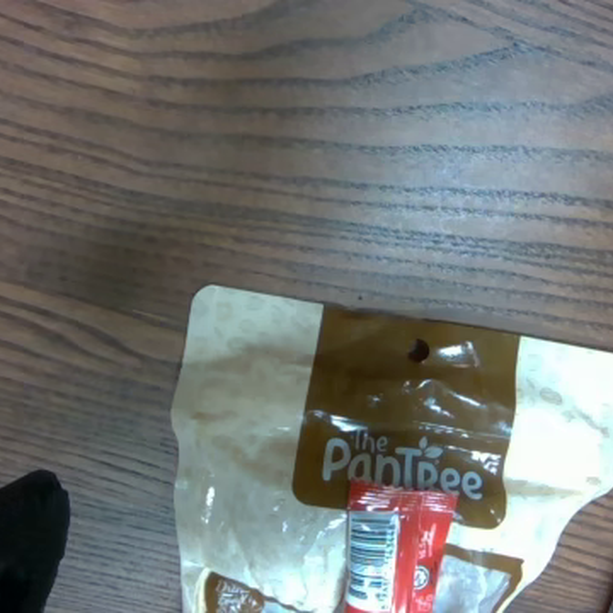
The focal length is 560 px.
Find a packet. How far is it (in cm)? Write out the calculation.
Location: (334, 397)
Endpoints: (180, 445), (580, 509)
Size in the image = sqrt((580 - 180)^2 + (509 - 445)^2) = 405 px
Real size: about 14.0 cm
Depth = focal length * real size / size in the image = 560 * 14.0 / 405 = 19.4 cm
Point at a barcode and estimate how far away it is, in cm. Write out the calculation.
Location: (375, 527)
Endpoints: (347, 560), (393, 563)
Size in the image = sqrt((393 - 347)^2 + (563 - 560)^2) = 46 px
Real size: about 1.4 cm
Depth = focal length * real size / size in the image = 560 * 1.4 / 46 = 17.0 cm
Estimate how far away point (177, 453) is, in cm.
19.8
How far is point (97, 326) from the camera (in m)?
0.19
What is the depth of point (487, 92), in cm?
17.9
